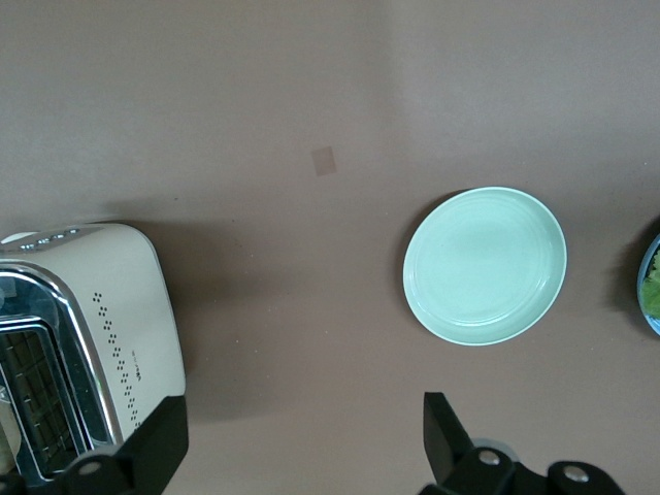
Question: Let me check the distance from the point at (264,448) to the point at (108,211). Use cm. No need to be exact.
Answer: 37

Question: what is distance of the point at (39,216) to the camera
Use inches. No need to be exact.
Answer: 18

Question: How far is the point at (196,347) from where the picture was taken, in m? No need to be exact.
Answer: 0.51

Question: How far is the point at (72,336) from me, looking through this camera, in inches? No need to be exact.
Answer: 12

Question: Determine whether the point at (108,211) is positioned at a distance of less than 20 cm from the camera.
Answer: no

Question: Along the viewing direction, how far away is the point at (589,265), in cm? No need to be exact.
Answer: 50

